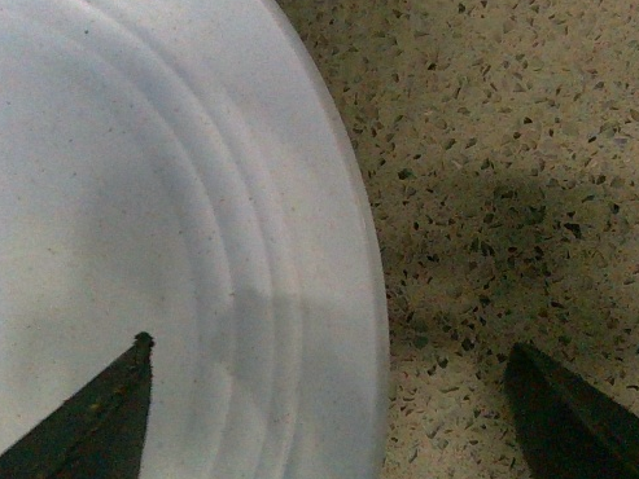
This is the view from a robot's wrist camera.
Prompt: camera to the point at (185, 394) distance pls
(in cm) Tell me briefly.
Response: The z-distance from the camera to the point at (185, 394) is 11.0 cm.

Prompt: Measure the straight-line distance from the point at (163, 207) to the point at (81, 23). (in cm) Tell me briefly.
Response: A string stretched from the point at (163, 207) to the point at (81, 23) would measure 4.4 cm.

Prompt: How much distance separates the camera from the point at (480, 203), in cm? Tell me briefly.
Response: In this image, the depth of the point at (480, 203) is roughly 11.5 cm.

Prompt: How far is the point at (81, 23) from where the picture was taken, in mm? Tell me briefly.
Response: Seen from the camera, the point at (81, 23) lies at a depth of 108 mm.

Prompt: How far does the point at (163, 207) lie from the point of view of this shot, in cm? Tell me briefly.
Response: The camera sees the point at (163, 207) at a depth of 10.8 cm.

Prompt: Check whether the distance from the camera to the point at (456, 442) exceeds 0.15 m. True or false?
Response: false

